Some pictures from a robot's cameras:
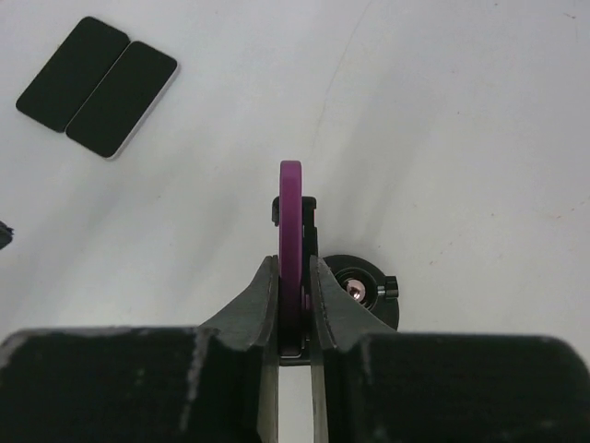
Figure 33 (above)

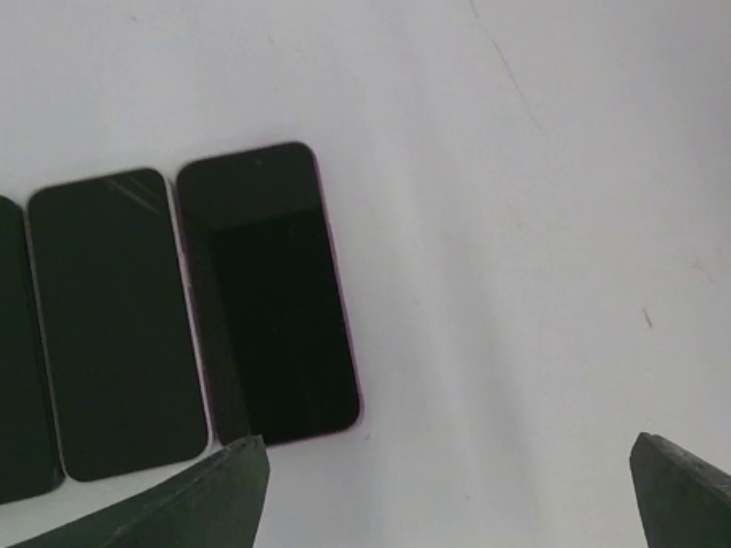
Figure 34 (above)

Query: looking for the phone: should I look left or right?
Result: left
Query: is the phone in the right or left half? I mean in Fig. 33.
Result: left
